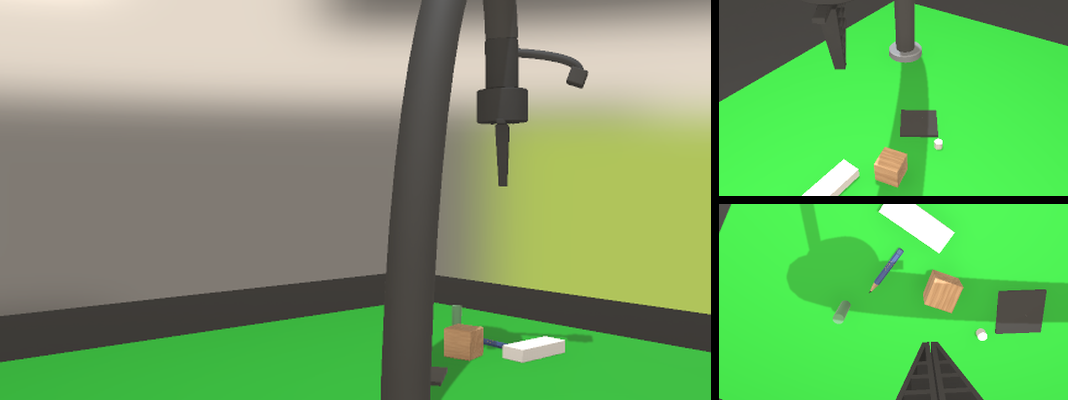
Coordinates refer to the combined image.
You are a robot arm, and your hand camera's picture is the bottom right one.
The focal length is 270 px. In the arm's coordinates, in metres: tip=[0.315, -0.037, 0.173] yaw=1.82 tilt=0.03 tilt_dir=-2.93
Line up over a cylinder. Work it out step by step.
Cylinder: at (842, 311)
Where the gripper would land: (916, 254)
Error right in the picture ~ -0.116 m
Error up in the picture ~ -0.074 m
Picture right, in the arm's axes = (cos(yaw), sin(yaw)) = (cos(1.82), sin(1.82)) = (-0.247, 0.969)
Picture up, in the arm's axes = (-sin(yaw), cos(yaw)) = (-0.969, -0.247)
Move = error right * picture right + error up * picture up = -0.116 * (-0.247, 0.969) + (-0.074) * (-0.969, -0.247) = (0.100, -0.094) m
Target = tip + move = (0.315, -0.037) + (0.100, -0.094) = (0.415, -0.131) m
Length of the move = sqrt(0.100**2 + (-0.094)**2) = 0.137 m
Lined up to begin with (within 0.02 m)? 0.137 >= 0.02, so no
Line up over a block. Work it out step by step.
Block: at (916, 220)
Where the gripper would land: (916, 254)
Error right in the picture ~ 0.001 m
Error up in the picture ~ 0.053 m
Picture right, in the arm's axes = (cos(yaw), sin(yaw)) = (cos(1.82), sin(1.82)) = (-0.247, 0.969)
Picture up, in the arm's axes = (-sin(yaw), cos(yaw)) = (-0.969, -0.247)
Move = error right * picture right + error up * picture up = 0.001 * (-0.247, 0.969) + 0.053 * (-0.969, -0.247) = (-0.052, -0.012) m
Target = tip + move = (0.315, -0.037) + (-0.052, -0.012) = (0.263, -0.049) m
Length of the move = sqrt((-0.052)**2 + (-0.012)**2) = 0.053 m
Lined up to begin with (within 0.02 m)? 0.053 >= 0.02, so no
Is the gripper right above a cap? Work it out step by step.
Cap: at (981, 334)
Where the gripper would land: (916, 254)
Error right in the picture ~ 0.104 m
Error up in the picture ~ -0.139 m
Picture right, in the arm's axes = (cos(yaw), sin(yaw)) = (cos(1.82), sin(1.82)) = (-0.247, 0.969)
Picture up, in the arm's axes = (-sin(yaw), cos(yaw)) = (-0.969, -0.247)
Move = error right * picture right + error up * picture up = 0.104 * (-0.247, 0.969) + (-0.139) * (-0.969, -0.247) = (0.109, 0.135) m
Target = tip + move = (0.315, -0.037) + (0.109, 0.135) = (0.424, 0.098) m
Length of the move = sqrt(0.109**2 + 0.135**2) = 0.174 m
Lined up (within 0.02 m)? 0.174 >= 0.02, so no
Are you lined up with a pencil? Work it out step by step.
Pencil: at (887, 268)
Where the gripper would land: (916, 254)
Error right in the picture ~ -0.046 m
Error up in the picture ~ -0.018 m
Picture right, in the arm's axes = (cos(yaw), sin(yaw)) = (cos(1.82), sin(1.82)) = (-0.247, 0.969)
Picture up, in the arm's axes = (-sin(yaw), cos(yaw)) = (-0.969, -0.247)
Move = error right * picture right + error up * picture up = -0.046 * (-0.247, 0.969) + (-0.018) * (-0.969, -0.247) = (0.029, -0.040) m
Target = tip + move = (0.315, -0.037) + (0.029, -0.040) = (0.344, -0.077) m
Length of the move = sqrt(0.029**2 + (-0.040)**2) = 0.049 m
Lined up (within 0.02 m)? 0.049 >= 0.02, so no
